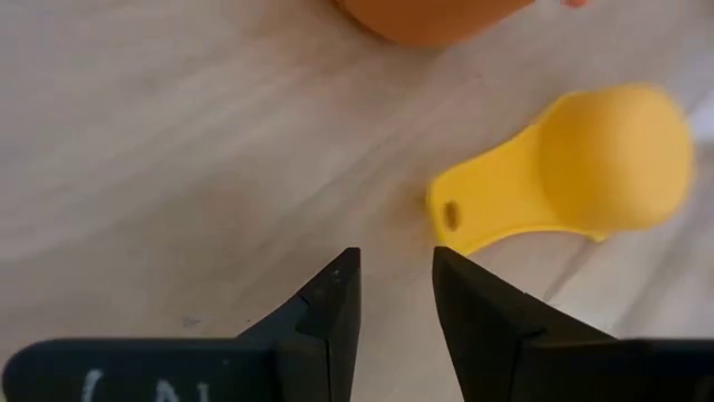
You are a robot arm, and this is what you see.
Length of the straight line joining the spot at (203,317) and the spot at (331,92)? In inches, please.
Answer:
3.1 in.
What's the straight distance from the spot at (614,143) over to the spot at (109,94)? In inches, please.
Answer:
6.3 in.
Calculate the distance from the spot at (602,183) to the spot at (35,68). In inches, please.
Answer:
6.9 in.
Where along the depth axis is the spot at (203,317), counting from the camera? In inches, please.
Answer:
3.9 in.
distance camera the spot at (602,183)
In inches, please.
Answer:
5.3 in.
